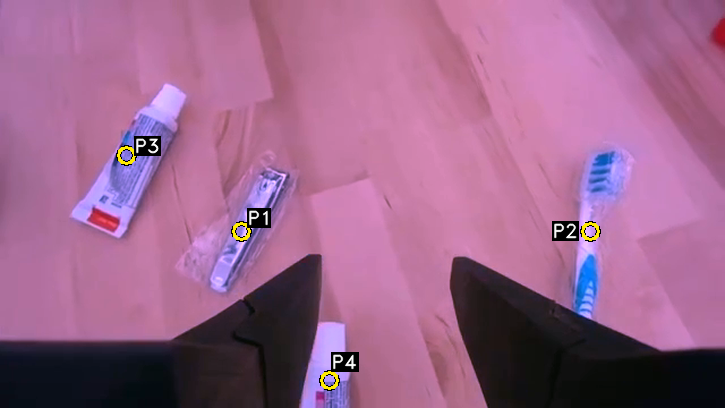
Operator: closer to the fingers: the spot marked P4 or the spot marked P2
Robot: The spot marked P4.
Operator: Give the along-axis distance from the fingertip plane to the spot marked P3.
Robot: 128 mm.
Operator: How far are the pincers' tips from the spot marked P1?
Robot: 135 mm.
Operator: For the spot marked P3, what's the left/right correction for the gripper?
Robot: Left by 156 mm.
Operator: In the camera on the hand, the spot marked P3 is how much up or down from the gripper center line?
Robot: Up by 6 mm.
